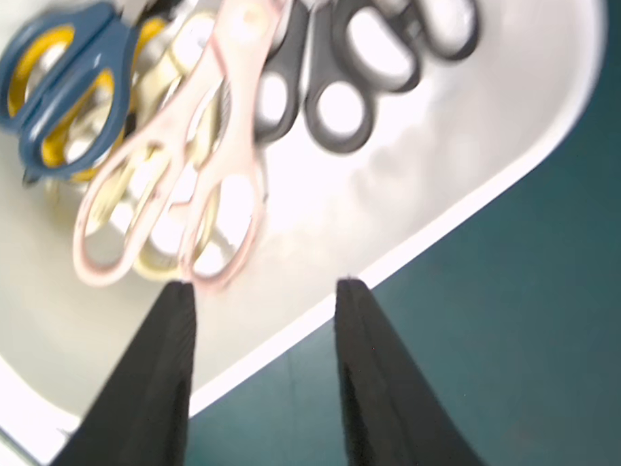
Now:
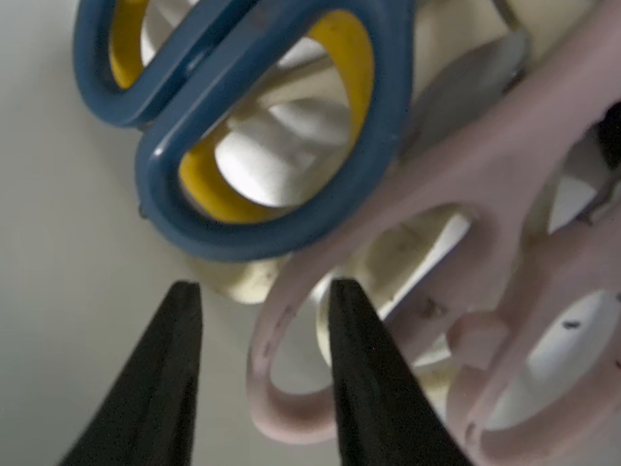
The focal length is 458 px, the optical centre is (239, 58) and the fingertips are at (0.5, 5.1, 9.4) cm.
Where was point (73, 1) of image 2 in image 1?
out of view
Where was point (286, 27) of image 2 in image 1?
[83, 79]
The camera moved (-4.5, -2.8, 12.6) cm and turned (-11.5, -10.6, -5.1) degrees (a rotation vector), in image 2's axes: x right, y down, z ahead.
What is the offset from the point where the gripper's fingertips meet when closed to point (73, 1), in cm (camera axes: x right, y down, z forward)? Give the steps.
Same point in image 1: out of view, so can't triangulate
Estimated depth ~ 9.2 cm
Right of the camera = (x - centre x) * depth / focal length = (73 - 239) * 9.2 / 458 = -3.3 cm
Down from the camera = (y - centre y) * depth / focal length = (1 - 58) * 9.2 / 458 = -1.1 cm
Offset = (right, down, depth) - fingertips = (-3.3, -1.1, 9.2) - (0.5, 5.1, 9.4) = (-3.8, -6.2, -0.2) cm
Between the fingers? no
